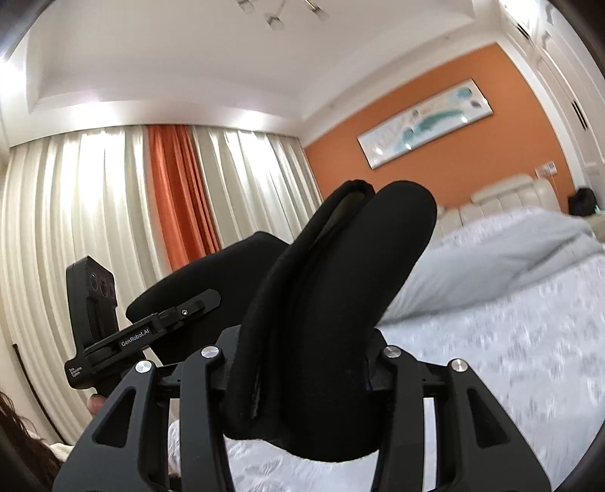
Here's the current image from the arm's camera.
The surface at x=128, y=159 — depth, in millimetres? Around 1234 millimetres
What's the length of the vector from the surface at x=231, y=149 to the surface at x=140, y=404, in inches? Around 86.2 inches
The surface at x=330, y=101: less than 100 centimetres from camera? No
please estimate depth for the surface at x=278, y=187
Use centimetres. Around 224.1 centimetres
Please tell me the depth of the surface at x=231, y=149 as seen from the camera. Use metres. Around 1.941 metres
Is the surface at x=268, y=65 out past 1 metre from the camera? Yes
